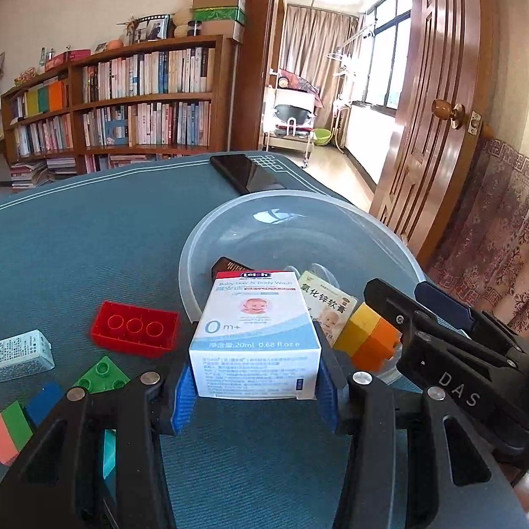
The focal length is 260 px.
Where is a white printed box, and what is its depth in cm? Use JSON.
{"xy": [253, 346], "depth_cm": 8.7}
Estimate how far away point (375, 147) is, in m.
2.77
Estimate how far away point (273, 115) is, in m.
2.69
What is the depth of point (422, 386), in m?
0.08
